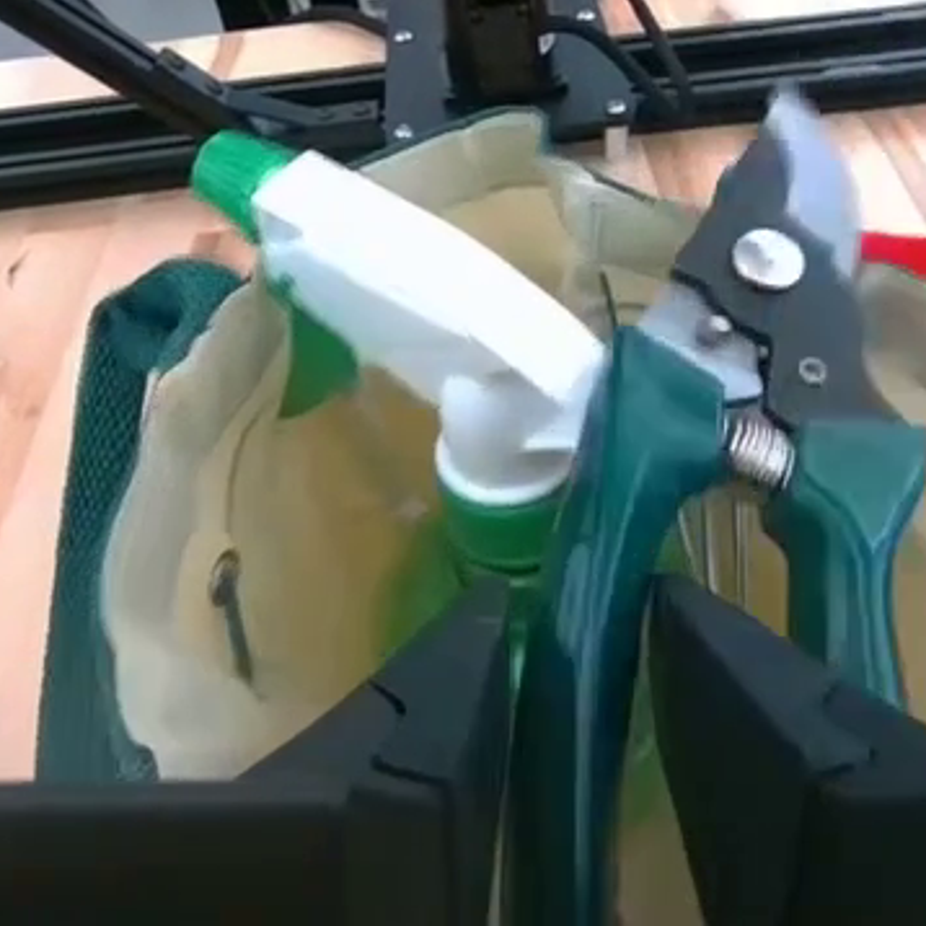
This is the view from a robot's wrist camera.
The TCP, moving up or down in the tool frame to center on the green spray bottle near (456, 384), needs to go 21 millimeters up.
Along the tool axis, the green spray bottle near (456, 384) sits beyond the tool tip by 34 millimeters.
With the gripper as reference, the pruning shears near (756, 384) sits to the right.
Horizontally, the green spray bottle near (456, 384) is offset from the gripper to the left.
Relative to where the jaws point in the wrist view, the pruning shears near (756, 384) is 23 millimeters up.
Projected onto the approach axis, the distance from the fingertips to the pruning shears near (756, 384) comes to 26 millimeters.
